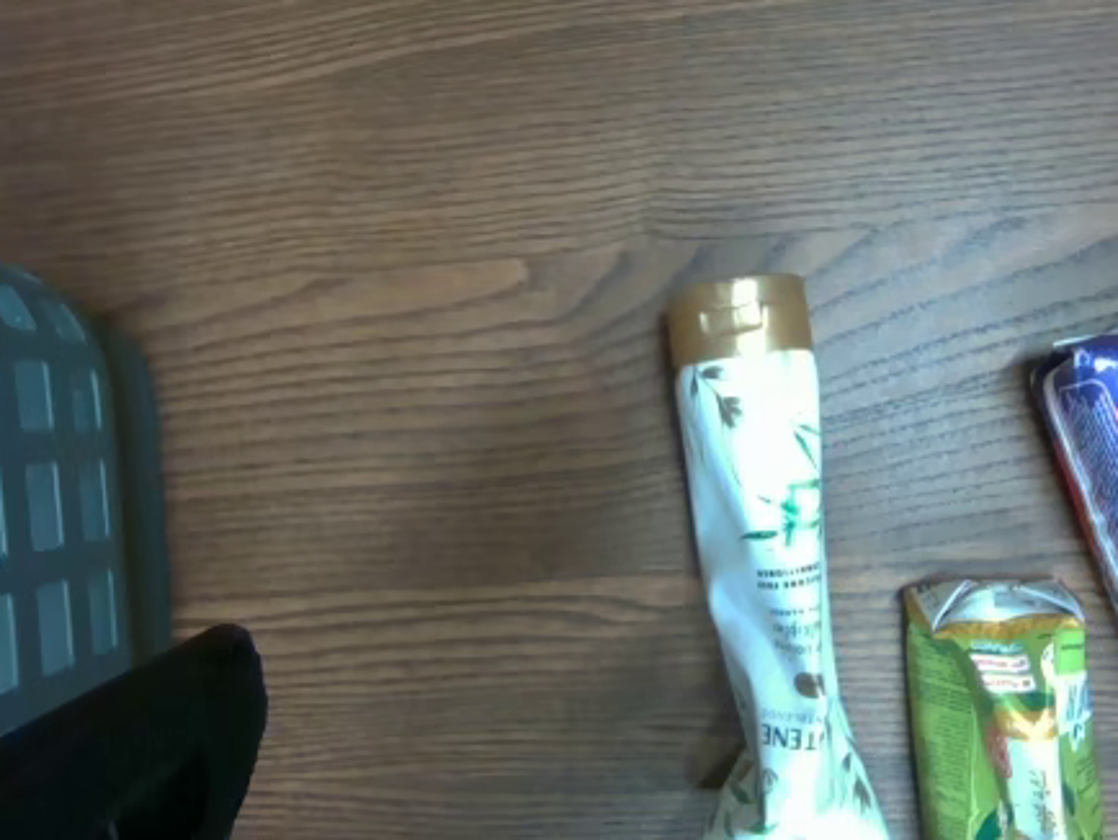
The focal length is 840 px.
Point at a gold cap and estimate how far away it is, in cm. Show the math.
Pixel: (743, 315)
Edges: (670, 327), (808, 307)
Apparent span = √((808 - 670)² + (327 - 307)²) = 139 px
Physical span ≈ 4.6 cm
Depth = focal length × physical span / apparent span = 840 × 4.6 / 139 = 27.8 cm
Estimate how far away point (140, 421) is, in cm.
32.0
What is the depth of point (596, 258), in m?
0.319
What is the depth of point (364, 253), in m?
0.327
